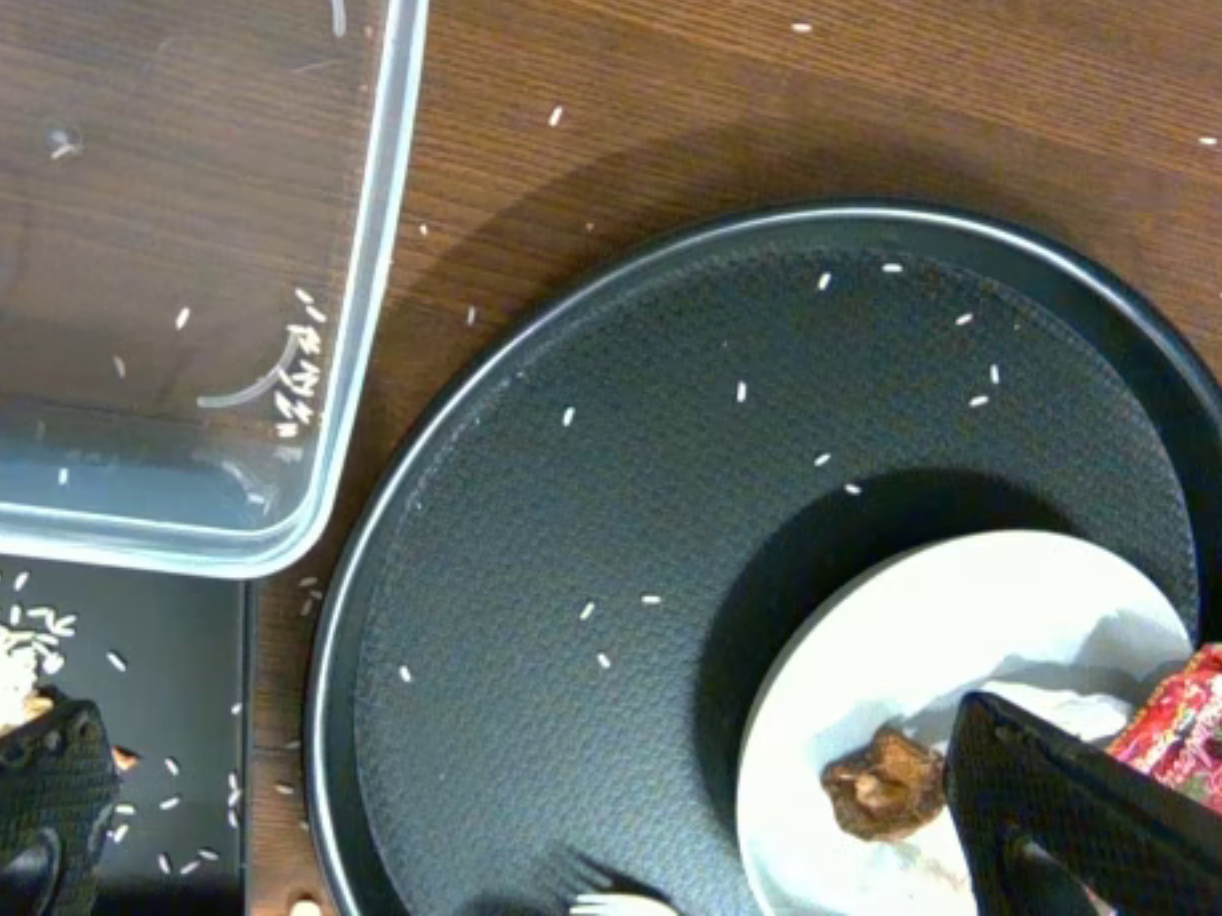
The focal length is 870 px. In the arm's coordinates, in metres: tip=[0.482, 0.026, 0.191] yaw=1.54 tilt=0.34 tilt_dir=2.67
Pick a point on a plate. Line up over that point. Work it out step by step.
Plate: pixel (1018, 605)
Where the gripper would land: (446, 456)
Offset right in the image ≈ 0.215 m
Offset up in the image ≈ -0.059 m
Image right, in the arm's axes = (cos(yaw), sin(yaw)) = (cos(1.54), sin(1.54)) = (0.031, 1.000)
Image up, in the arm's axes = (-sin(yaw), cos(yaw)) = (-1.000, 0.031)
Move = offset right × image right + offset up × image up = 0.215 × (0.031, 1.000) + (-0.059) × (-1.000, 0.031) = (0.066, 0.213) m
Target = tip + move = (0.482, 0.026) + (0.066, 0.213) = (0.548, 0.239) m
Length of the move = √(0.066² + 0.213²) = 0.223 m
Lined up already (within 0.02 m)? 0.223 ≥ 0.02, so no
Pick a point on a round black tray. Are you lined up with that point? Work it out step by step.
Round black tray: pixel (722, 435)
Where the gripper would land: (446, 456)
Offset right in the image ≈ 0.095 m
Offset up in the image ≈ 0.006 m
Image right, in the arm's axes = (cos(yaw), sin(yaw)) = (cos(1.54), sin(1.54)) = (0.031, 1.000)
Image up, in the arm's axes = (-sin(yaw), cos(yaw)) = (-1.000, 0.031)
Move = offset right × image right + offset up × image up = 0.095 × (0.031, 1.000) + 0.006 × (-1.000, 0.031) = (-0.003, 0.095) m
Target = tip + move = (0.482, 0.026) + (-0.003, 0.095) = (0.479, 0.121) m
Length of the move = √((-0.003)² + 0.095²) = 0.095 m
Lined up (within 0.02 m)? 0.095 ≥ 0.02, so no
